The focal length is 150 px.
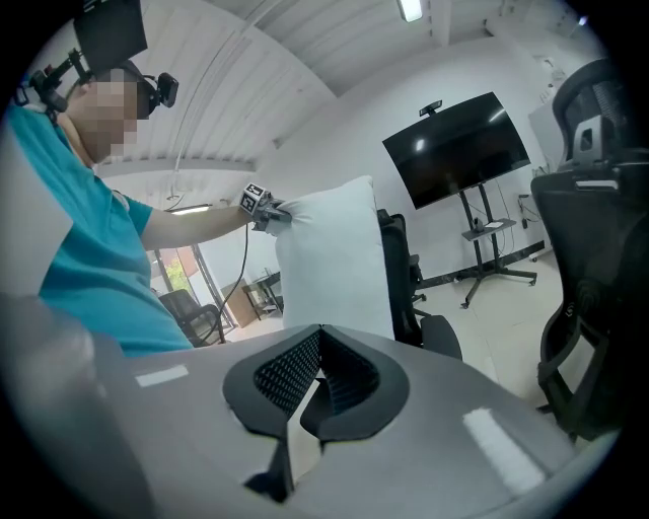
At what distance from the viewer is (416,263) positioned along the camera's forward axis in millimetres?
1055

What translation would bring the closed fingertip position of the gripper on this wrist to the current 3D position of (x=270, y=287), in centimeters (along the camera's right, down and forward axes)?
(-93.2, 49.8, 244.8)

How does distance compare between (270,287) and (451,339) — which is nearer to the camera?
(451,339)

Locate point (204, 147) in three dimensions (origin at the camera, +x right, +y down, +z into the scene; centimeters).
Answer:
(-166.8, -151.0, 153.6)

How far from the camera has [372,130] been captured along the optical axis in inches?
57.57

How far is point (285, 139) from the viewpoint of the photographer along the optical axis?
204.5 cm

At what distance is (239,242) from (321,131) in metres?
2.94

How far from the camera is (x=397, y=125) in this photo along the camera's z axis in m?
1.31

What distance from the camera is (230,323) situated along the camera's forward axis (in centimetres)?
310.4

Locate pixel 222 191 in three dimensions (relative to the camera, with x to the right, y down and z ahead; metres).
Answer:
(-2.182, -1.392, 2.799)

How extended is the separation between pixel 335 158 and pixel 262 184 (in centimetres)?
145.0

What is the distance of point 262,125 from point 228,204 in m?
2.21

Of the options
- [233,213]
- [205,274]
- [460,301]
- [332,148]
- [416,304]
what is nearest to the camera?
[233,213]

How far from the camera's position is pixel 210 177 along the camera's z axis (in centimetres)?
219.2

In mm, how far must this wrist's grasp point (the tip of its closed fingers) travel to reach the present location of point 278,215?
456

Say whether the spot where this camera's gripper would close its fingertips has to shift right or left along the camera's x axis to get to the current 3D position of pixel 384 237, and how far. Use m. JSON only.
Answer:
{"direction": "right", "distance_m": 0.260}

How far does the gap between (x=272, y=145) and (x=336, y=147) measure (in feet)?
3.85

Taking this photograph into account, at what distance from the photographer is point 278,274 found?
2716mm

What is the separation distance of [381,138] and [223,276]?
382.3cm

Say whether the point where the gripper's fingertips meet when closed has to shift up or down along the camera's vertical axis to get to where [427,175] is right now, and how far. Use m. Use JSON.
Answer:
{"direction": "up", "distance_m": 0.726}

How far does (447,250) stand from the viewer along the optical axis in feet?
4.77

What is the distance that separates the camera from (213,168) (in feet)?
6.17

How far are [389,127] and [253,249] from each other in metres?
3.17

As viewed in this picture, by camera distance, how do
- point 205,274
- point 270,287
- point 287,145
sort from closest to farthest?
point 287,145 → point 270,287 → point 205,274

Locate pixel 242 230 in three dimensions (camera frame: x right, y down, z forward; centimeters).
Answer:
(-180.2, -55.9, 314.3)

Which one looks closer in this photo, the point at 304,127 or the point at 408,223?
the point at 408,223

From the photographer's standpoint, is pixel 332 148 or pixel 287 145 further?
pixel 287 145
